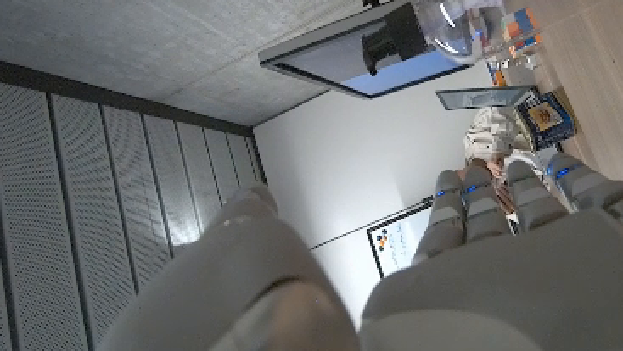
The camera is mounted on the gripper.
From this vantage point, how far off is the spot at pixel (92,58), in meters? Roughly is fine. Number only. 1.7
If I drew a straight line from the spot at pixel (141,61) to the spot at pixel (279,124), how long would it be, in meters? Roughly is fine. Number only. 1.0
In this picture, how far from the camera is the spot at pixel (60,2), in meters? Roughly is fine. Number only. 1.4
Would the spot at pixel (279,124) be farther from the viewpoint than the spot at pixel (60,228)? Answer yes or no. Yes.
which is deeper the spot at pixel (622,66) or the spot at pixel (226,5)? spot at pixel (226,5)
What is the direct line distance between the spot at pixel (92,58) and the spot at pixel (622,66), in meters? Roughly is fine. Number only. 1.8
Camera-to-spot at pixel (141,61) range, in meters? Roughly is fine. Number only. 1.8
